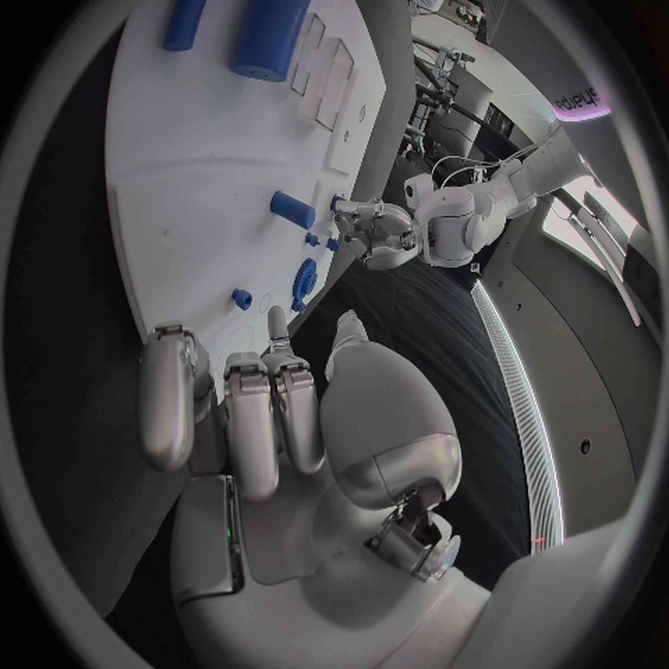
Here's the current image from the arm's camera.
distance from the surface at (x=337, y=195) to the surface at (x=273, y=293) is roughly 16 centimeters
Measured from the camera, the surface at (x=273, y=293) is 24 centimeters away.
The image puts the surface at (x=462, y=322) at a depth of 171 centimeters.
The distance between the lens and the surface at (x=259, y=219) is 13 centimeters.
